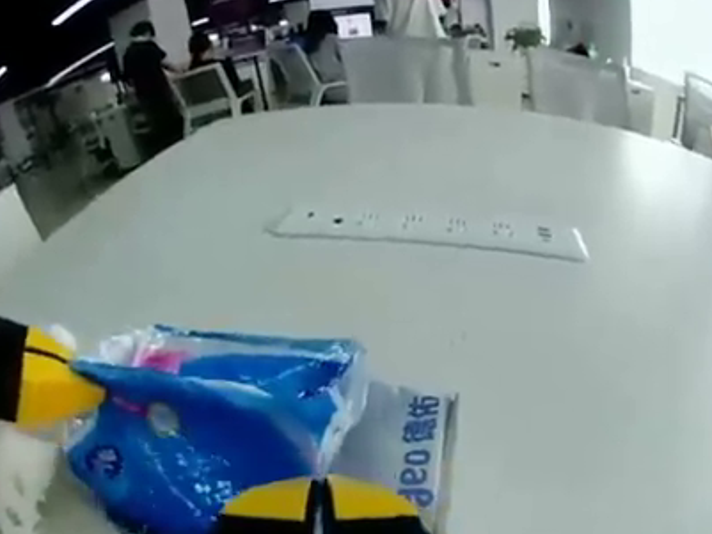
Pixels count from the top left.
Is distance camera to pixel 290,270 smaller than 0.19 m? No
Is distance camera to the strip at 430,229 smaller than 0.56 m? Yes
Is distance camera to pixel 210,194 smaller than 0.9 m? Yes
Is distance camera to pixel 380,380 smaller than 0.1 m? No
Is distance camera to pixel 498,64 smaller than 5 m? Yes
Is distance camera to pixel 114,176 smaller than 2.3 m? No
